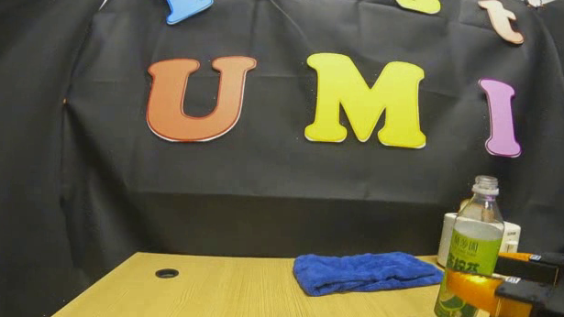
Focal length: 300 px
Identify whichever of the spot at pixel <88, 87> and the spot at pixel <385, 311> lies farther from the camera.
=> the spot at pixel <88, 87>
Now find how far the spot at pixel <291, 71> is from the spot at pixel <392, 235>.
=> 0.563 m
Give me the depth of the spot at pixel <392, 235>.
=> 0.702 m
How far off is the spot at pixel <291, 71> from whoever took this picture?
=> 0.773 m
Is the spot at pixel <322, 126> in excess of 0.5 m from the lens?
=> yes
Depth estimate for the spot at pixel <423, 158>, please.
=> 0.730 m
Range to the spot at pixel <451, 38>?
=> 0.804 m
